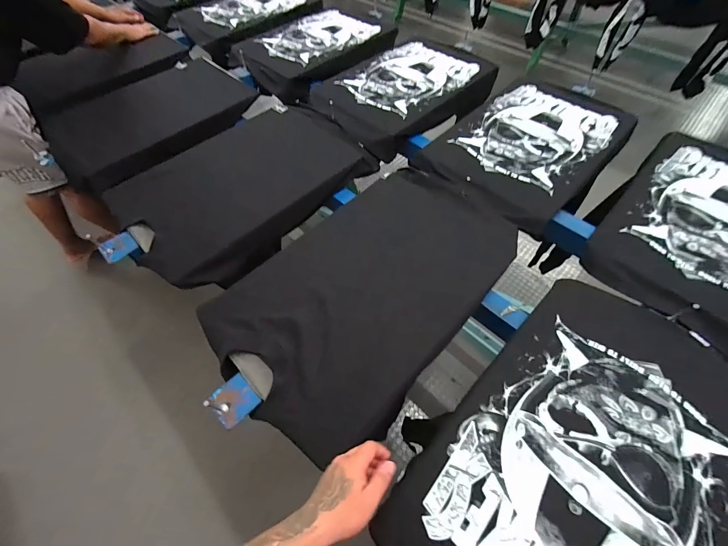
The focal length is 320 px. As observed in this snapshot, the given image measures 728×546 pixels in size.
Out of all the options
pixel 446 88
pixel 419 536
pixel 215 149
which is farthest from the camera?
pixel 446 88

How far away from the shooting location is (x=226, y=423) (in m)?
0.564

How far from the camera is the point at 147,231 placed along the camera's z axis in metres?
0.784

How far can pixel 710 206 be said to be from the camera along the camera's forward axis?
0.792m

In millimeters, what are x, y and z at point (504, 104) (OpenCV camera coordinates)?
(468, -559, 1050)

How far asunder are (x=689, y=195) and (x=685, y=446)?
649 mm

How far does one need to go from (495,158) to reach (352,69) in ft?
2.217

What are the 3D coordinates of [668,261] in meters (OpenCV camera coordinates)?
(0.690, -0.027, 0.714)

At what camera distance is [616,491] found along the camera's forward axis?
0.483 m

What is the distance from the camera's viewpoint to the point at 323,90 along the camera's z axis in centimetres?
113.7

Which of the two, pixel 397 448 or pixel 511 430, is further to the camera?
pixel 397 448

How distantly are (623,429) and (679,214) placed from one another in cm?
59.0

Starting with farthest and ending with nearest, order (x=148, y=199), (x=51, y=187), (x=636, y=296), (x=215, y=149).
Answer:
(x=51, y=187)
(x=215, y=149)
(x=148, y=199)
(x=636, y=296)

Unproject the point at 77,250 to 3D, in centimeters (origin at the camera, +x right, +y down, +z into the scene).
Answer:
(-153.2, -12.2, 168.4)

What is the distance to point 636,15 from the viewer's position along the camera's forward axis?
1868mm

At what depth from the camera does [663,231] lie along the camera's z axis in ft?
2.484

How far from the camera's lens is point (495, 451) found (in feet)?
1.695

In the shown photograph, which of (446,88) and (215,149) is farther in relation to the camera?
(446,88)

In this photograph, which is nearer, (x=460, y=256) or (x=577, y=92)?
(x=460, y=256)

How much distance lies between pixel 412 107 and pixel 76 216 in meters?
1.635

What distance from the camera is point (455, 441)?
1.720 feet

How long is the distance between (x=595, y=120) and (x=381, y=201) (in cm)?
76.1

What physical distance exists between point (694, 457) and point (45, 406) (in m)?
2.164
